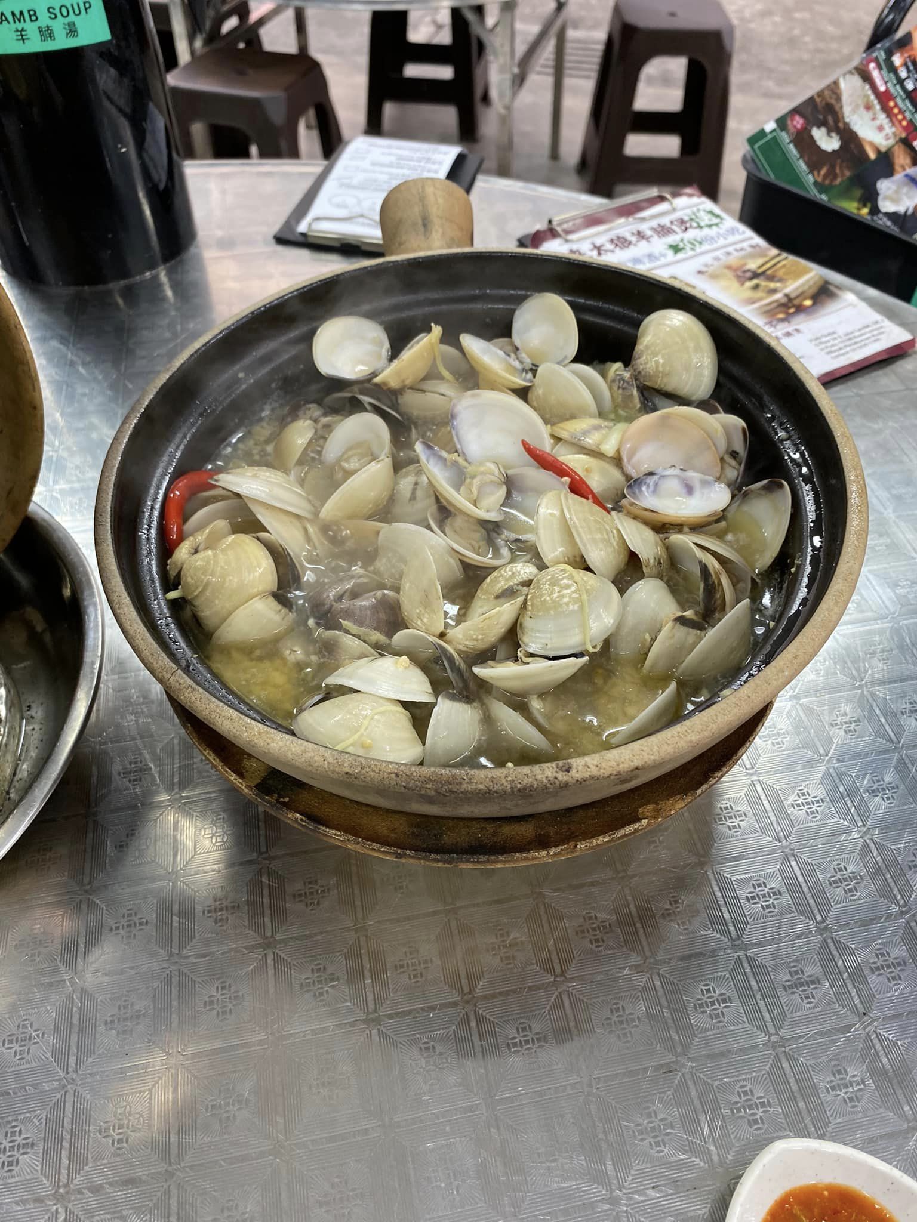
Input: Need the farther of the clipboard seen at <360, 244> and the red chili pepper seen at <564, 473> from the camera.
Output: clipboard
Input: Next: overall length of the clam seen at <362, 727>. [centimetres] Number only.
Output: 4.1
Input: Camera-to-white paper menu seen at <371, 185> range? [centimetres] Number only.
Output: 69.9
